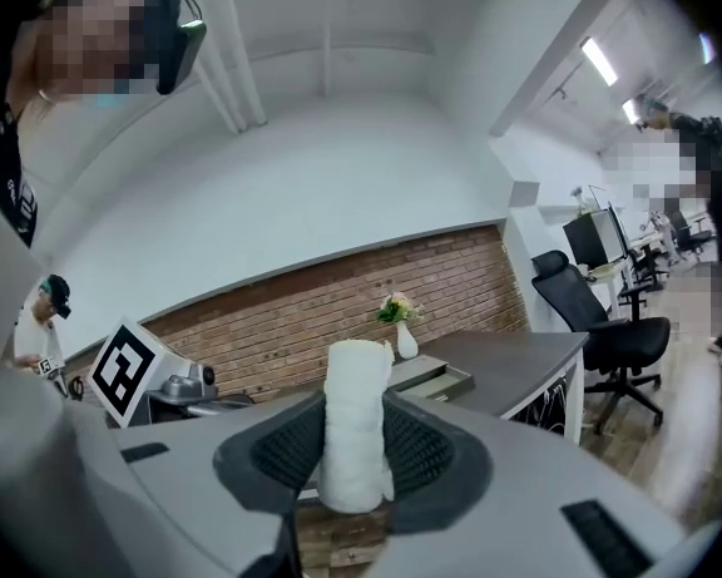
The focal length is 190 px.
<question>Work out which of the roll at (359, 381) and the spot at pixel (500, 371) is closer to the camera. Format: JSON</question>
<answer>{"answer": "roll at (359, 381)"}</answer>
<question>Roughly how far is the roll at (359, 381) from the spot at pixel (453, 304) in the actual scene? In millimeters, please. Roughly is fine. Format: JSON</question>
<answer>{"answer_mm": 1137}</answer>
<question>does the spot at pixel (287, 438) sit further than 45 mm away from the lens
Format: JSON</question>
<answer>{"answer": true}</answer>
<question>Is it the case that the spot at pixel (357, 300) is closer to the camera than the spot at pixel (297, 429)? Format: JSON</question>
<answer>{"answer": false}</answer>
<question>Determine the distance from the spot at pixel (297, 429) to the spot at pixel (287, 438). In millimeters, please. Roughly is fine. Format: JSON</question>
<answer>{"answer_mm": 8}</answer>
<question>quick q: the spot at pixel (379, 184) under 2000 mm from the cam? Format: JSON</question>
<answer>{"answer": true}</answer>
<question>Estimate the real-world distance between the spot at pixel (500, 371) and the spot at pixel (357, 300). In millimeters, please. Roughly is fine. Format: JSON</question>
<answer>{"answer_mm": 764}</answer>
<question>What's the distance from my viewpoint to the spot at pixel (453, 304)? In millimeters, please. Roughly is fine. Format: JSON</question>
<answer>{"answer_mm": 1086}</answer>
